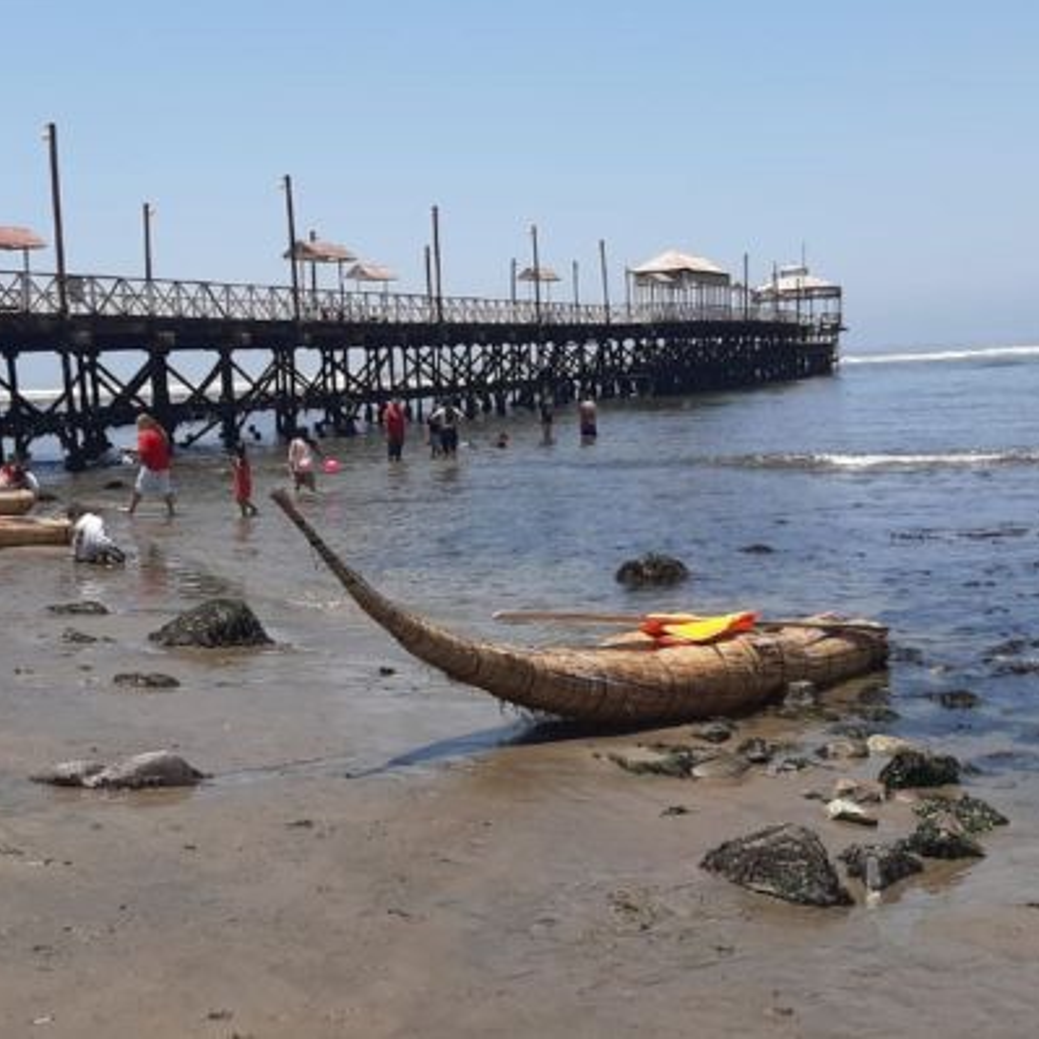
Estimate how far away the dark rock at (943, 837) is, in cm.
636.3
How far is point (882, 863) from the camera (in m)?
6.086
